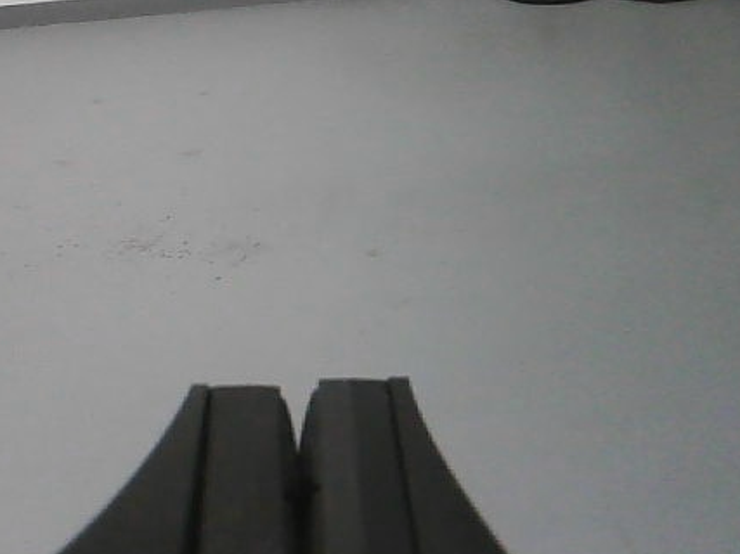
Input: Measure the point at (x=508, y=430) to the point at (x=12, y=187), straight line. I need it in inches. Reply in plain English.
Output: A string stretched from the point at (x=508, y=430) to the point at (x=12, y=187) would measure 57in.
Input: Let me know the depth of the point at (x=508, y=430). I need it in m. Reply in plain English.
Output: The point at (x=508, y=430) has a depth from the camera of 1.39m.
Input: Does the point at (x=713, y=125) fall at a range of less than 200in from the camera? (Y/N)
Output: Y
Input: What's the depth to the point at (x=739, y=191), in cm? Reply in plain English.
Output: Seen from the camera, the point at (x=739, y=191) lies at a depth of 202cm.
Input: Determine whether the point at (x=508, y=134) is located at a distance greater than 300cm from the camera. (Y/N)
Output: N
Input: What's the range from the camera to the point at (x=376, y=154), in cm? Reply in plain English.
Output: Seen from the camera, the point at (x=376, y=154) lies at a depth of 224cm.
